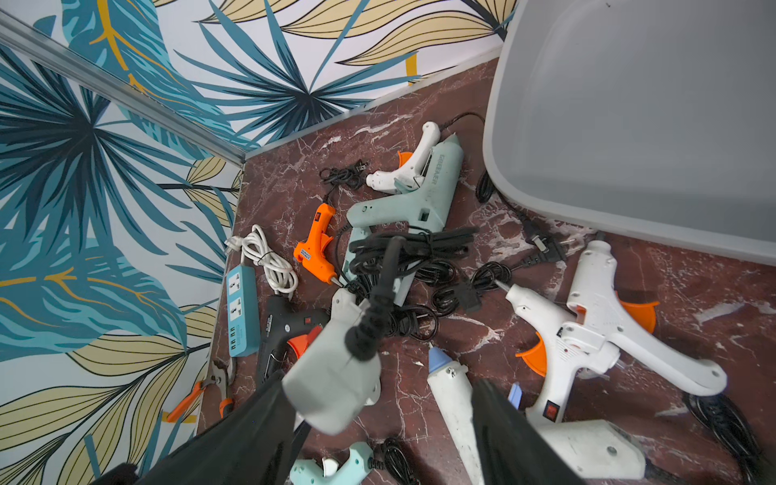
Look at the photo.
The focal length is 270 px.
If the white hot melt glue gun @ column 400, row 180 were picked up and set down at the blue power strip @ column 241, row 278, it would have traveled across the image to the left.
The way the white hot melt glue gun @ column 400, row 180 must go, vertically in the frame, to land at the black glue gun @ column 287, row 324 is down.
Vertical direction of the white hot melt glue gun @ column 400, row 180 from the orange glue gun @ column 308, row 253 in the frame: up
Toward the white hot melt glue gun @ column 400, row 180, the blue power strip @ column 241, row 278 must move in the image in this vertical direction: up.
